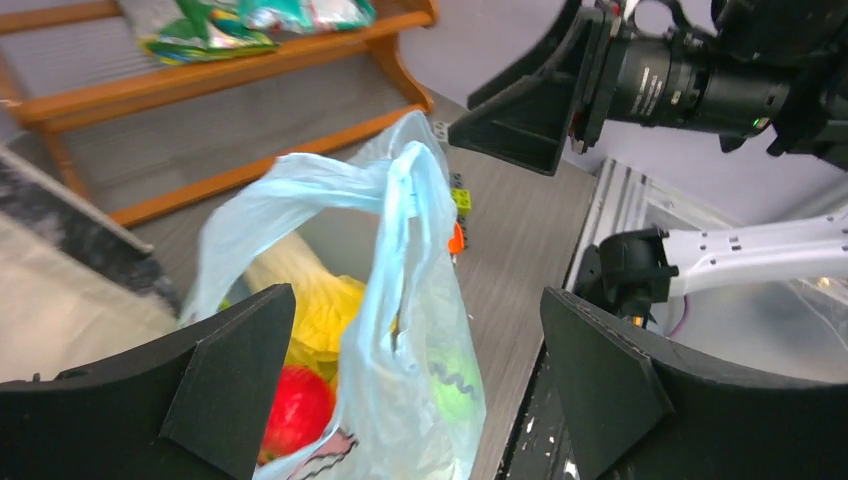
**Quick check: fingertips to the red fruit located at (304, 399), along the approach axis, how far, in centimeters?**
4.7 centimeters

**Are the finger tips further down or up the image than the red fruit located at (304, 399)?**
up

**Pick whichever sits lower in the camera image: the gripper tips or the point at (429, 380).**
the point at (429, 380)

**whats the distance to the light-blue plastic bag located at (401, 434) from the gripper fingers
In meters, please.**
0.149 meters

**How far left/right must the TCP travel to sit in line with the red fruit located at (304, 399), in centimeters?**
9.6 centimeters left

